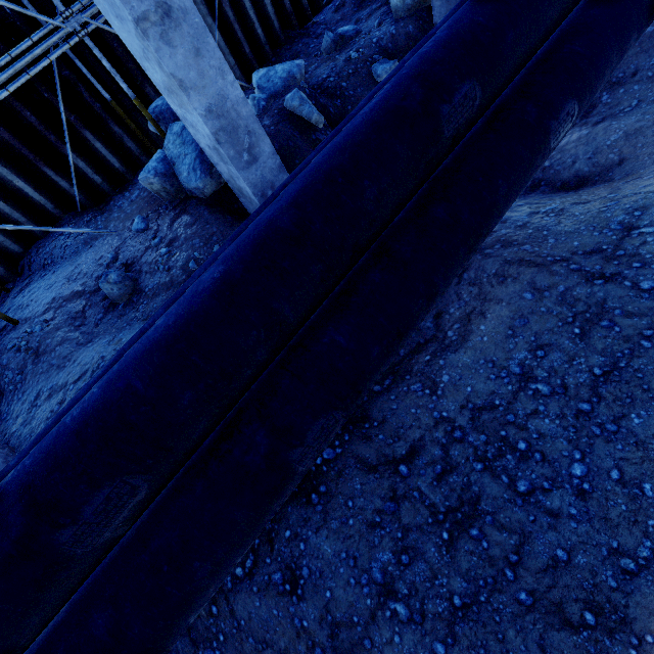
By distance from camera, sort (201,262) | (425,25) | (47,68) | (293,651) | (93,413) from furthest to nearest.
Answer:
1. (425,25)
2. (47,68)
3. (201,262)
4. (293,651)
5. (93,413)

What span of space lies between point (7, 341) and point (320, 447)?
600 centimetres

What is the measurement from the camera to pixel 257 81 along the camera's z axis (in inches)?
246

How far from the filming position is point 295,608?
2.52 m

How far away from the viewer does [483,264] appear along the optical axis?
3371mm

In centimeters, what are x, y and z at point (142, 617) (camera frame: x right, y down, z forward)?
(-102, 160, 180)

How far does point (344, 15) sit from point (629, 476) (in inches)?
406

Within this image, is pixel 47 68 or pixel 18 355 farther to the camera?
pixel 47 68

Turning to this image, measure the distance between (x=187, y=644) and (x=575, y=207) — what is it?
5864mm

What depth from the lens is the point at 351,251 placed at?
210cm

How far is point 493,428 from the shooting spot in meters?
2.56

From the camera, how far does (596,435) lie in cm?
230

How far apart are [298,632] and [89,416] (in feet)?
7.53

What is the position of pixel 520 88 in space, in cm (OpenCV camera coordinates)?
(163, -200, 274)

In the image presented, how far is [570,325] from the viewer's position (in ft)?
8.94

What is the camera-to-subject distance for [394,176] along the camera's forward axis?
211 cm

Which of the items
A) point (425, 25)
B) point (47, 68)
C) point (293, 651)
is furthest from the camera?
point (425, 25)

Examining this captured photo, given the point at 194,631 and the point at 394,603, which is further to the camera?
the point at 194,631

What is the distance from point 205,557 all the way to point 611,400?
291 cm

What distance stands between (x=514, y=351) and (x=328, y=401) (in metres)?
1.77

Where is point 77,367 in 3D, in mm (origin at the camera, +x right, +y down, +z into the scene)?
(-3462, 559, 4531)

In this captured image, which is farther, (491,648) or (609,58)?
(609,58)

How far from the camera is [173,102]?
3.71 metres
